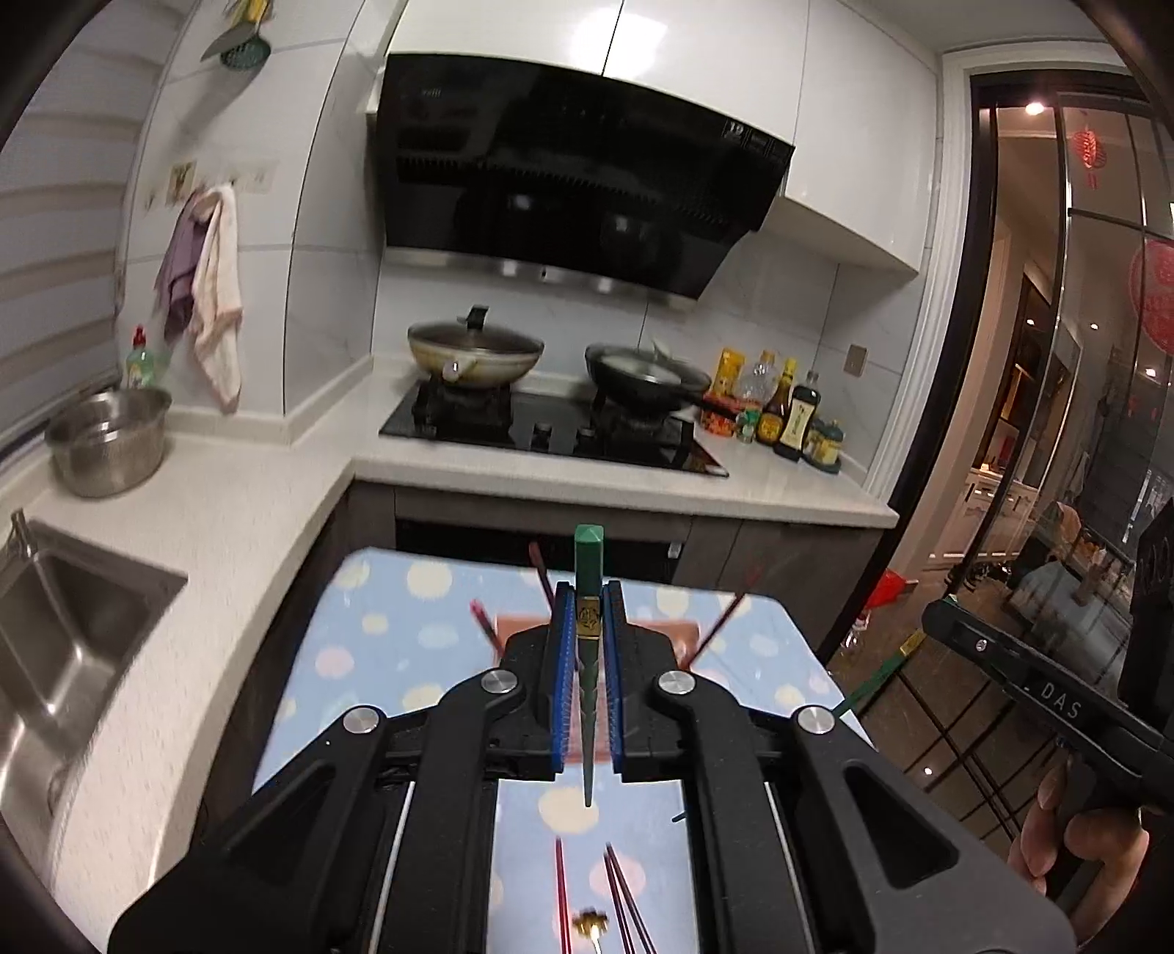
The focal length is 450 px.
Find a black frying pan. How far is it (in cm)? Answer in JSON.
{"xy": [646, 382], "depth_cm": 97.3}
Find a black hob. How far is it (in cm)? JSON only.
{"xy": [507, 419], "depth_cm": 100.9}
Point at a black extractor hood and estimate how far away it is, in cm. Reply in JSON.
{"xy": [511, 166], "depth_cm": 77.3}
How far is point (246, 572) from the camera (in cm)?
40.2
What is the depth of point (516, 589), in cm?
57.2
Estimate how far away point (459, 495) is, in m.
0.792
